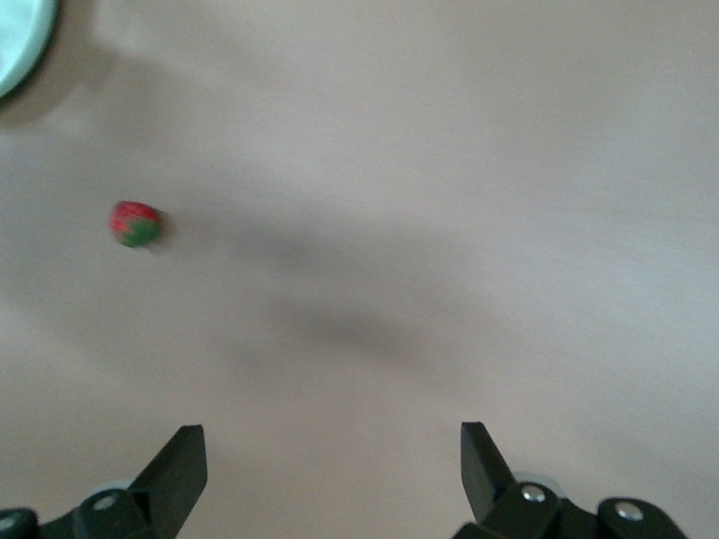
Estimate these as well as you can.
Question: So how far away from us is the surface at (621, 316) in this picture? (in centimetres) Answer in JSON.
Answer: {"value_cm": 23.3}

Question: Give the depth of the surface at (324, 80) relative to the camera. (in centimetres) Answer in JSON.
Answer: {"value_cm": 27.6}

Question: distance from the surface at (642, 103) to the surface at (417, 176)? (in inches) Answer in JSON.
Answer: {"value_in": 4.9}

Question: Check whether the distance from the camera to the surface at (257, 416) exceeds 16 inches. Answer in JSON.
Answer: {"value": false}

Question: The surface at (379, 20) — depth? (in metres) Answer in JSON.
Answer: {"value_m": 0.264}

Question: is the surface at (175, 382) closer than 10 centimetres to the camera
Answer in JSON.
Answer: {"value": false}

